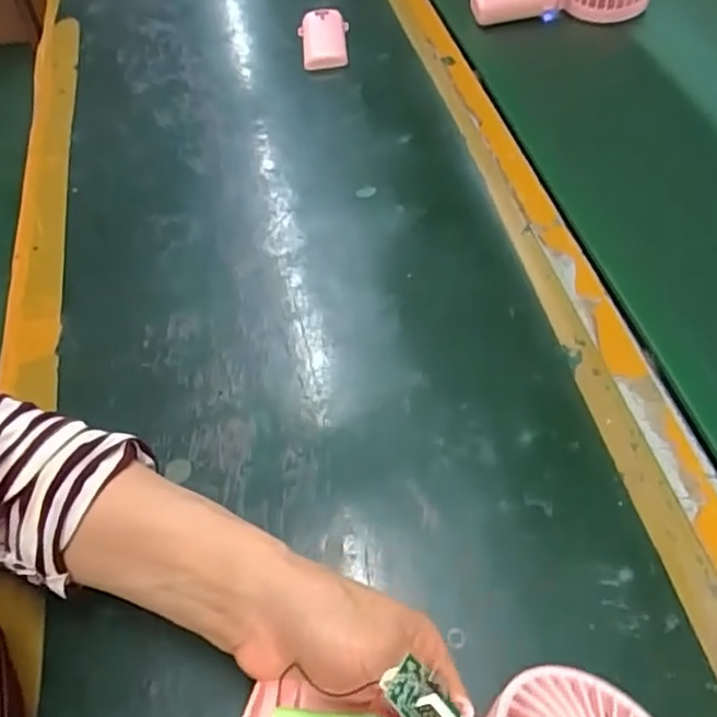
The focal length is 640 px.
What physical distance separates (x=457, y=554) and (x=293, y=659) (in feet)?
0.398

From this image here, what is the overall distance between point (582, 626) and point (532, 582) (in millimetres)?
31

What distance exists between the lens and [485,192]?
0.519 meters

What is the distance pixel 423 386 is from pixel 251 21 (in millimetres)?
549

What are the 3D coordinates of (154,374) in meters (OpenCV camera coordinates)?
(-0.143, 0.011, 0.444)

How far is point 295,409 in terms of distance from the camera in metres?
0.417

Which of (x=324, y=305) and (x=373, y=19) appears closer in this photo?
(x=324, y=305)

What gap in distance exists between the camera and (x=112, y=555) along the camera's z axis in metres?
0.303

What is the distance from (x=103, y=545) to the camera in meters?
0.304

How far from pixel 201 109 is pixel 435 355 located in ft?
1.184

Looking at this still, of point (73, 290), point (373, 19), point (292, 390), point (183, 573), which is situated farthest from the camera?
point (373, 19)

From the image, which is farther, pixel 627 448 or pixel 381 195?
pixel 381 195

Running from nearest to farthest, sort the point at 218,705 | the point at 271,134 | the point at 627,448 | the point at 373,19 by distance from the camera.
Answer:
1. the point at 218,705
2. the point at 627,448
3. the point at 271,134
4. the point at 373,19

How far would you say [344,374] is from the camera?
43.4cm

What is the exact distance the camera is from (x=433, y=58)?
0.642 metres

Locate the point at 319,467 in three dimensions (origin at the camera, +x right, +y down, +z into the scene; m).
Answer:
(-0.025, 0.066, 0.391)

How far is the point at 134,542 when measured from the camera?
0.300 metres

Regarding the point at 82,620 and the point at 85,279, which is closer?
the point at 82,620

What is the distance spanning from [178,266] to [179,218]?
0.056m

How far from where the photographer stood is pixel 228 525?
297 mm

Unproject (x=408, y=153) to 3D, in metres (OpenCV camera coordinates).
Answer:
(0.042, -0.179, 0.560)

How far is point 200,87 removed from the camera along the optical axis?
2.085 ft

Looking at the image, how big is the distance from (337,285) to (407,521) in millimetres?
190
